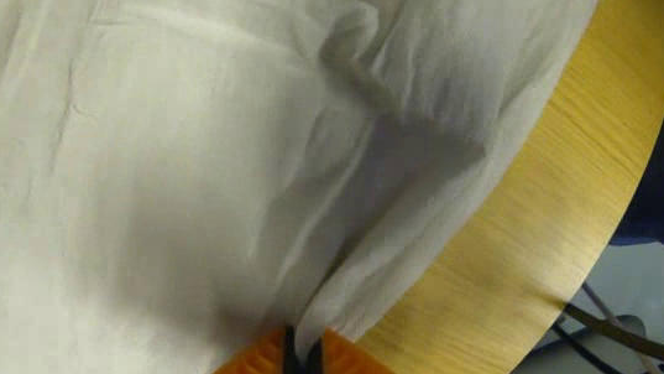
For this image, determine the depth of the yellow wooden table located at [564, 192].
=> 5.3 in
How far away does the surface at [155, 258] sit from the point where this was shot?
=> 5.1 in
the depth at the surface at [219, 306]?
=> 5.2 in
Need depth of the surface at [498, 229] from the camera.
=> 5.3 in
I want to know how far the yellow wooden table located at [564, 192] is from the surface at [239, 119].
=> 4.9 in
